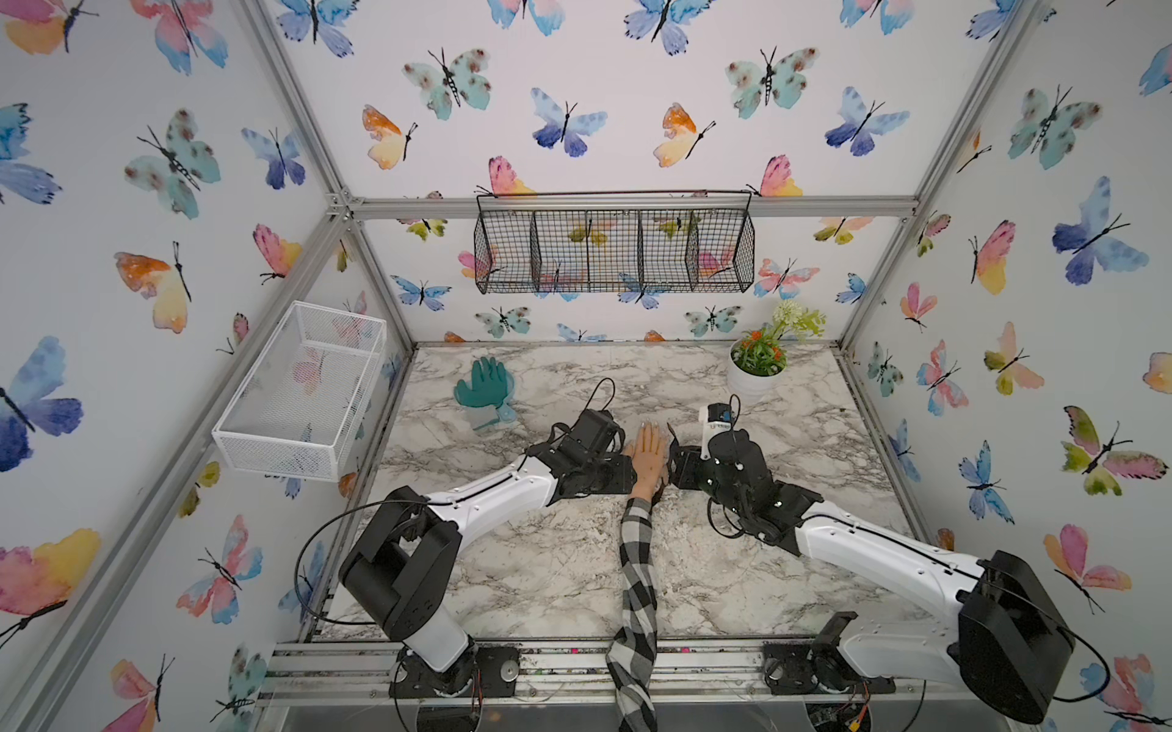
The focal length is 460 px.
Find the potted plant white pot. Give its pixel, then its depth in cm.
(758, 358), 100.0 cm
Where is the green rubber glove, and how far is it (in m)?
(493, 383), 1.141 m
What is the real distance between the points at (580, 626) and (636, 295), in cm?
75.4
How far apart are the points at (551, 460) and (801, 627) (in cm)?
54.8
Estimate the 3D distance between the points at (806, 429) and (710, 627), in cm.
50.4
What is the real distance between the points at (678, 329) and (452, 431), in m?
0.64
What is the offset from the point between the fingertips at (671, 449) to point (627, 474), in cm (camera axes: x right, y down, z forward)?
-8.2, 3.8, -3.8
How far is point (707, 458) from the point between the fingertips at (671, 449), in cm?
10.7
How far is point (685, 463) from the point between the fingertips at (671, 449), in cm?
11.0
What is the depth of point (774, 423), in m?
1.08
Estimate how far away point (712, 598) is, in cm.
83.4
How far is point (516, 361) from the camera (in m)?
1.21
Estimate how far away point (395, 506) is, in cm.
47.0
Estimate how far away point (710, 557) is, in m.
0.88
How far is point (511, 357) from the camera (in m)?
1.21
